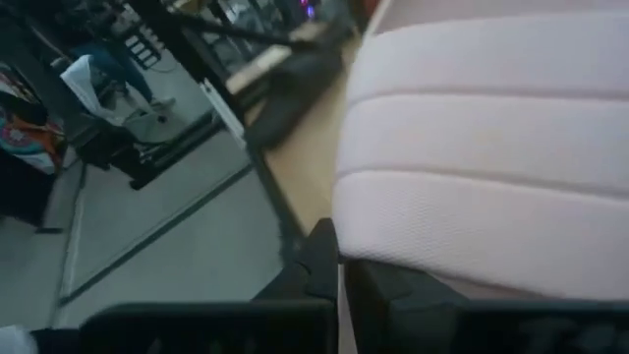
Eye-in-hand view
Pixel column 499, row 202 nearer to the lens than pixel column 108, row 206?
Yes
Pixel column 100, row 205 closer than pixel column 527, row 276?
No
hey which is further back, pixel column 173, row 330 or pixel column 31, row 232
Pixel column 31, row 232
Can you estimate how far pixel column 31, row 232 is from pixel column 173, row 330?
Approx. 3.55 metres
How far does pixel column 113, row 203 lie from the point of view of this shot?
Approx. 2.38 metres
